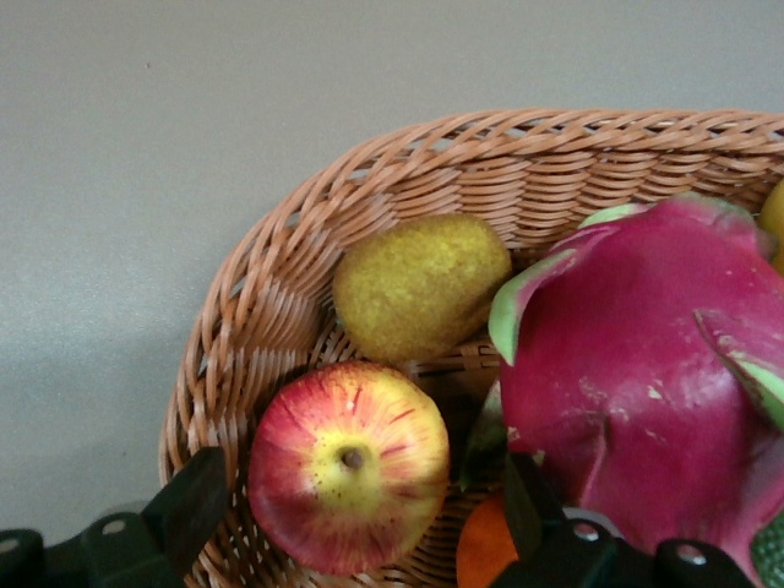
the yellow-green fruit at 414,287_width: 6 centimetres.
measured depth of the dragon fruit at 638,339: 13 centimetres.
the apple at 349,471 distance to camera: 16 centimetres.
